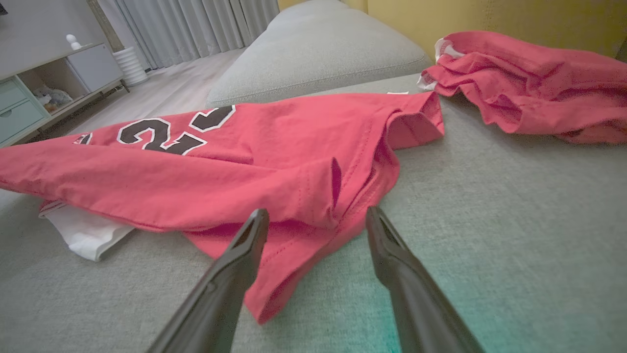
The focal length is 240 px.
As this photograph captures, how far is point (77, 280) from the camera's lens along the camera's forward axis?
0.15 metres

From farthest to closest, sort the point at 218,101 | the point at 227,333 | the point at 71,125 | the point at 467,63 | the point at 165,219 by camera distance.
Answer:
1. the point at 71,125
2. the point at 218,101
3. the point at 467,63
4. the point at 165,219
5. the point at 227,333

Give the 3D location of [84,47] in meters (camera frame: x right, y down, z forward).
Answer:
(-2.045, -1.322, 2.028)

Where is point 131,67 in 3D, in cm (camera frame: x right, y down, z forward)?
(-201.8, -141.7, 259.4)

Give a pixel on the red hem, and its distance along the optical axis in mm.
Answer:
[314,196], 118 mm

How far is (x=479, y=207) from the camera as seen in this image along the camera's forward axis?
138 mm

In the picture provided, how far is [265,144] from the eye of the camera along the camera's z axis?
7.25 inches

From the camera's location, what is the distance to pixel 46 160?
0.17 metres

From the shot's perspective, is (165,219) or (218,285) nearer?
(218,285)

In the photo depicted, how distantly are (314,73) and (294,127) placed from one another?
1.277ft

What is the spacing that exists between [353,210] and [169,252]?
0.12 m

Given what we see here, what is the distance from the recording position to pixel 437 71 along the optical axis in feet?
0.78

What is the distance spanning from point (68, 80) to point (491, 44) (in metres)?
2.98

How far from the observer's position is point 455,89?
21.8 cm

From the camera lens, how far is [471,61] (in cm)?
21.2

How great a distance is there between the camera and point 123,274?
5.82 inches

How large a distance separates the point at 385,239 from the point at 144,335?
129 millimetres

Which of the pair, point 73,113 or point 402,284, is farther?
point 73,113
